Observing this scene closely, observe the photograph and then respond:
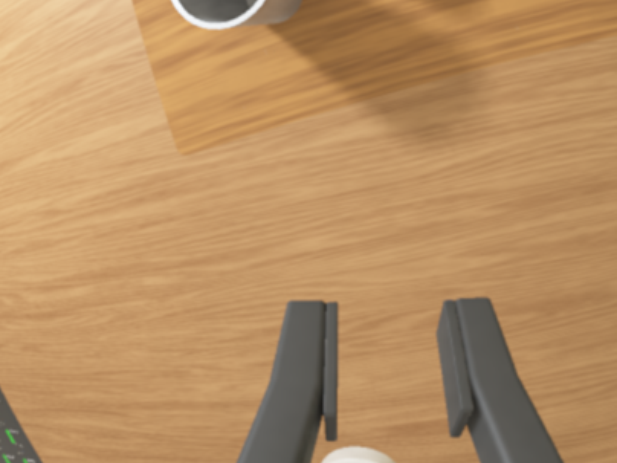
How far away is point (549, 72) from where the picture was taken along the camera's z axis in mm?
340

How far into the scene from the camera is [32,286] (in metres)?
0.540

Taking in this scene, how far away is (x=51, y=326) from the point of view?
552mm

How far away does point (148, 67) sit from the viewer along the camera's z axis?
418 millimetres

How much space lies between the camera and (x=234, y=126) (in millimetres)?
415

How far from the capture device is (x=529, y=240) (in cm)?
38.5

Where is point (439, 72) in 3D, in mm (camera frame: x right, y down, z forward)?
(99, -120, 361)

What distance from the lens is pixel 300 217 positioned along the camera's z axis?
1.401 ft

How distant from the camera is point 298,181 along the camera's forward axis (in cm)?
41.7

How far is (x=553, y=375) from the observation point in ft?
1.366

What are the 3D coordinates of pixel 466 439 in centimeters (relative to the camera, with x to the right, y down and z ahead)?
(15.5, 20.9, 46.0)
